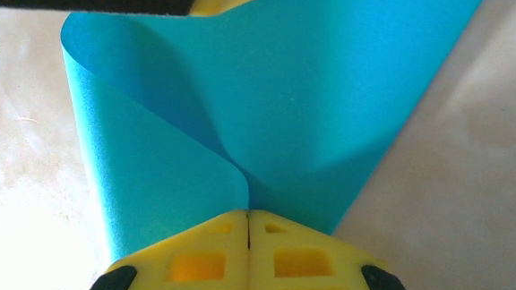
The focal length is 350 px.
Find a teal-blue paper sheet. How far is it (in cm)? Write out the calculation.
Pixel: (269, 105)
Opposite edges: (70, 86), (457, 38)
Span in pixels = sqrt((457 - 70)^2 + (86 - 38)^2) = 390 px
True span ≈ 11.1 cm
Depth = focal length * true span / span in pixels = 350 * 11.1 / 390 = 10.0 cm
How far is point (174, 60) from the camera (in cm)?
10.2
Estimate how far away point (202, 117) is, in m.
0.10
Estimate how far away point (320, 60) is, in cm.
8.7
